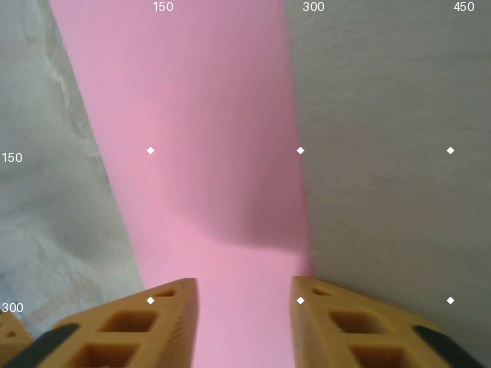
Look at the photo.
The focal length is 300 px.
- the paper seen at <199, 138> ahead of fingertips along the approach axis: 27mm
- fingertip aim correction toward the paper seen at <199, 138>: left 16mm; up 40mm
